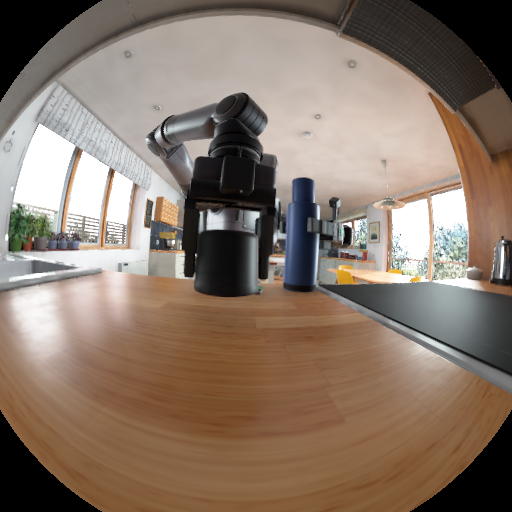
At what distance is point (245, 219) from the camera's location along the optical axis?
70.0 cm

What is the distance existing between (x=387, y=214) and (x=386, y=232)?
0.441 metres

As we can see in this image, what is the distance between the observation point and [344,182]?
115.81 inches

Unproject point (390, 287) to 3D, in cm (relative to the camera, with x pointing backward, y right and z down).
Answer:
(-39.4, 37.0, 8.7)

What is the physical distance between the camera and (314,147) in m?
1.973

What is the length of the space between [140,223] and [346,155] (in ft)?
11.150

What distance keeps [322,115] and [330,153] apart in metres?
0.803

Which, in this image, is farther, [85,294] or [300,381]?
[85,294]

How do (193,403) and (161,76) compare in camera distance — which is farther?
(161,76)

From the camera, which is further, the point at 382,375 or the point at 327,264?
the point at 327,264

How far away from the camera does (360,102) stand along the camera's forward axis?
998 millimetres

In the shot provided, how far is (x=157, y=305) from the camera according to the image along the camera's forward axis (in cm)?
21.9

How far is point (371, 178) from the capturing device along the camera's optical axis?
2512mm

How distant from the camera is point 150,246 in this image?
3010 mm

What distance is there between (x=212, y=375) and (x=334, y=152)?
8.680 feet

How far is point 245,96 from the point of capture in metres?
0.166

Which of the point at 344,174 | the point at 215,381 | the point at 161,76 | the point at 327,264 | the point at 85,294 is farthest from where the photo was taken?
the point at 327,264

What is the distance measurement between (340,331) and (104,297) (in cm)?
32.9

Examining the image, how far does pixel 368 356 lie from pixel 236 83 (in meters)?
1.784

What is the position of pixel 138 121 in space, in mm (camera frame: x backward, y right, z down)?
(-1313, -1321, -1512)

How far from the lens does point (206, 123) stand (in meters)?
0.205

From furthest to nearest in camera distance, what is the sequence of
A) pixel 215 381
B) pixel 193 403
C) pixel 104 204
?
pixel 104 204
pixel 215 381
pixel 193 403

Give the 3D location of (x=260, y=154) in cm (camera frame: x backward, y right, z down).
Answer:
(-19.8, 0.6, -12.5)
